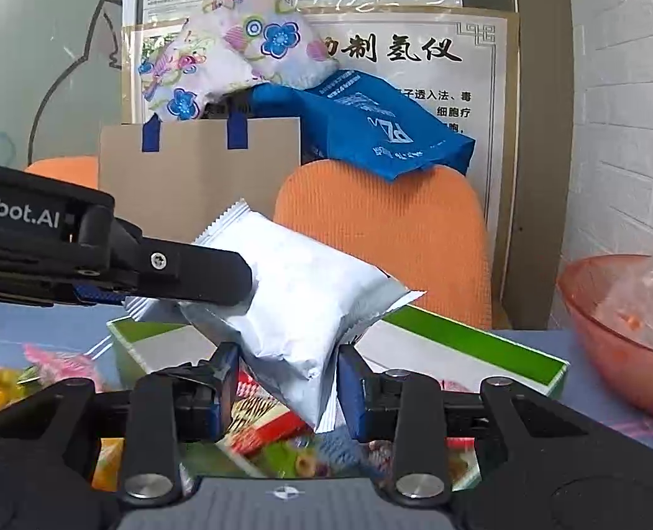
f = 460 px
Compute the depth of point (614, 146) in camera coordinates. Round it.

Looking through the camera, point (614, 146) is about 0.70 meters away.

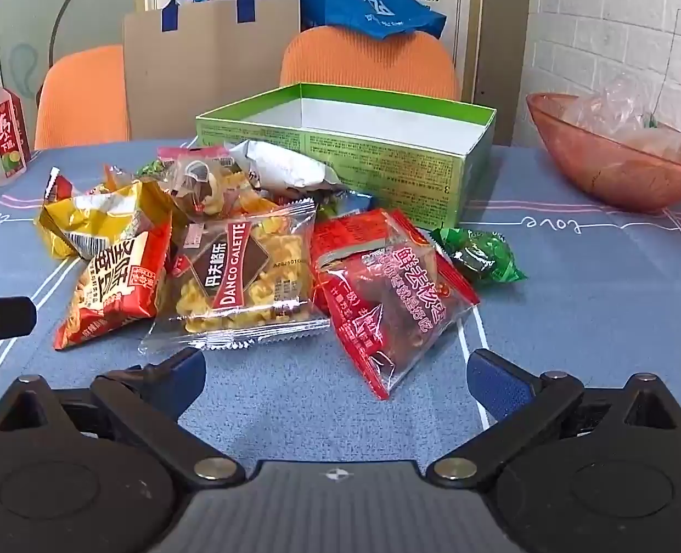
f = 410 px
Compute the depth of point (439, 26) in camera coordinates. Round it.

Looking through the camera, point (439, 26) is about 0.76 meters away.

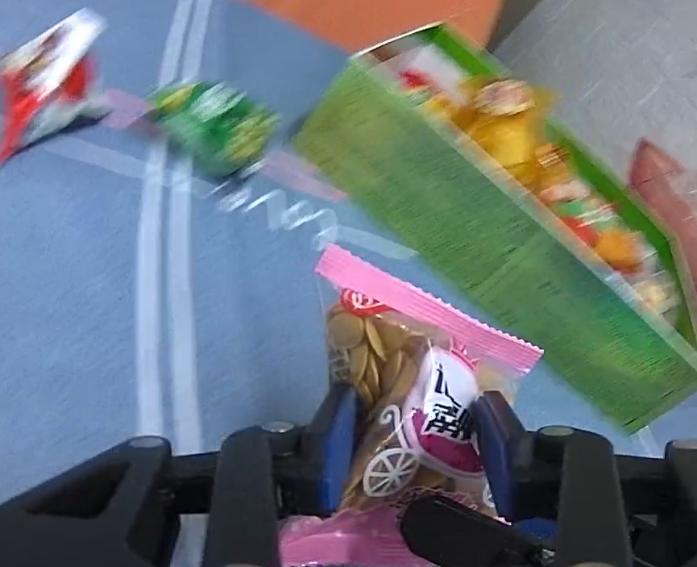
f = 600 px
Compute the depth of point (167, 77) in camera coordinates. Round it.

Looking through the camera, point (167, 77) is about 0.30 meters away.

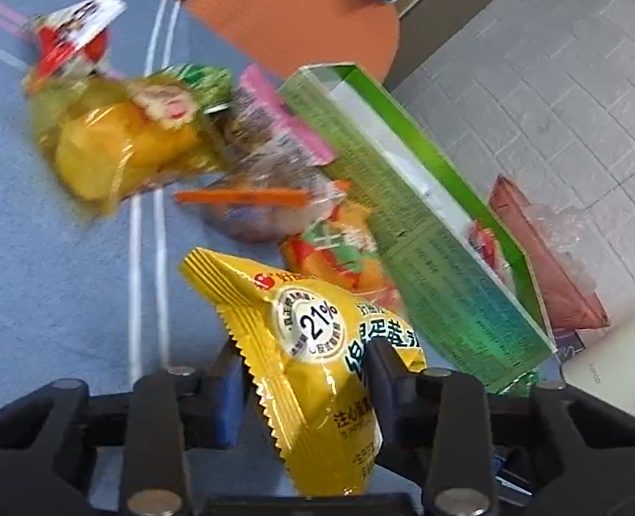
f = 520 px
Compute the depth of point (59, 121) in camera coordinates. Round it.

Looking through the camera, point (59, 121) is about 0.19 meters away.

